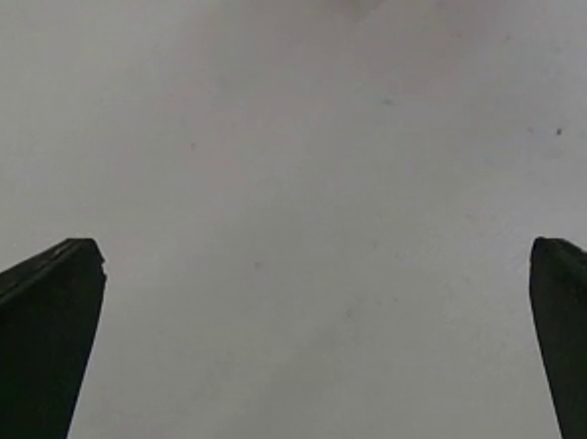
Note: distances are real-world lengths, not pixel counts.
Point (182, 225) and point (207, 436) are 92 mm apart.
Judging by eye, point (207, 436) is 317 mm from the camera.
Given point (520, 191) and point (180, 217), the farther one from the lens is point (180, 217).
